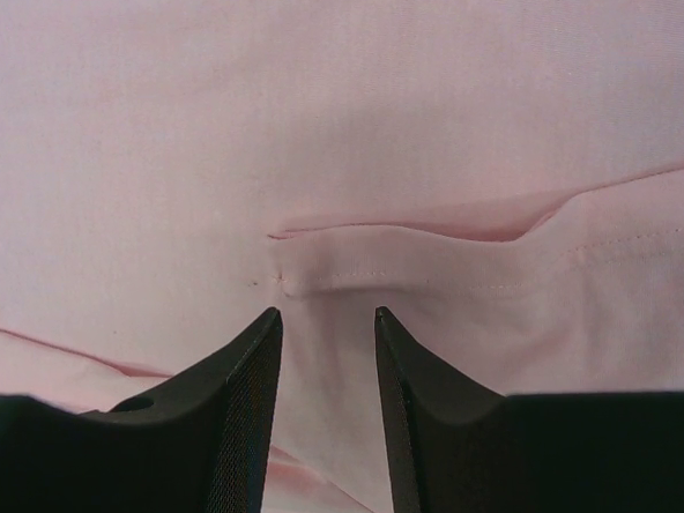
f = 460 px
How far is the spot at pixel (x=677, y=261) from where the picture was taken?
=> The spot at pixel (x=677, y=261) sits about 5.5 inches away.
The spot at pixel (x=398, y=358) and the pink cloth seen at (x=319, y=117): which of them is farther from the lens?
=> The pink cloth seen at (x=319, y=117) is deeper.
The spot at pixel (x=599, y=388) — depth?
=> 6.0 inches or so.
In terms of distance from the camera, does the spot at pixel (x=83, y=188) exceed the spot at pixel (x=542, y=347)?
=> Yes.
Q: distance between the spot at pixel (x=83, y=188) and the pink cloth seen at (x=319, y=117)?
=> Roughly 4.1 inches in a straight line.
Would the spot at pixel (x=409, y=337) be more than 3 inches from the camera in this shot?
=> Yes.
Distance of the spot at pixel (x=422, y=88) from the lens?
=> About 5.9 inches.
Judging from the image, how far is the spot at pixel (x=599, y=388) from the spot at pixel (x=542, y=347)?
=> The distance is about 0.9 inches.
